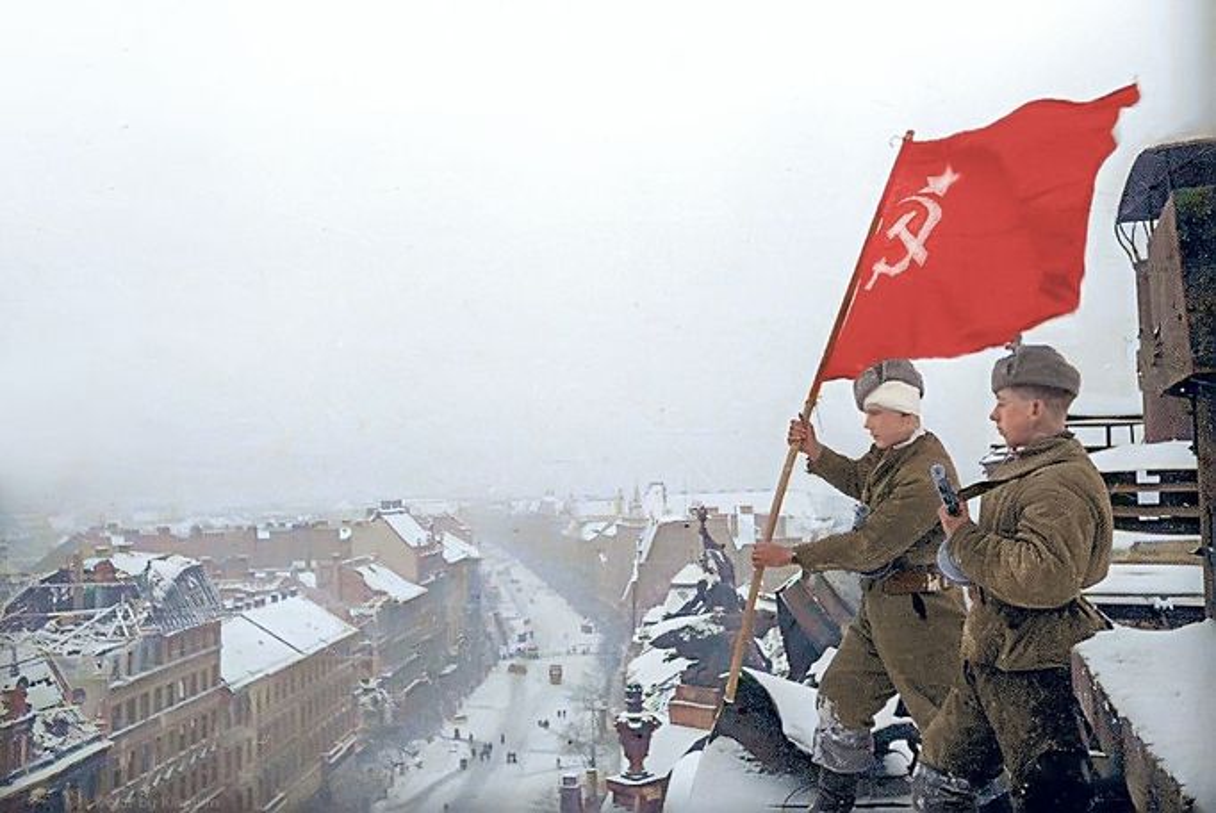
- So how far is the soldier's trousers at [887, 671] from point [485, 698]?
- 5.0 feet
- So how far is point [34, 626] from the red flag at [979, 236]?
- 11.6 feet
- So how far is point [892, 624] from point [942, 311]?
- 3.1 feet
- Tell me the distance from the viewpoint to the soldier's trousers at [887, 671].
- 15.6 feet
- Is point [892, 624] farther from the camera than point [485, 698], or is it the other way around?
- Point [485, 698]
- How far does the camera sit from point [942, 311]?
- 15.4 feet
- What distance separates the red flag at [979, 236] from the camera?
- 15.3 feet
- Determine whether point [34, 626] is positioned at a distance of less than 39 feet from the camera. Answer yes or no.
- Yes
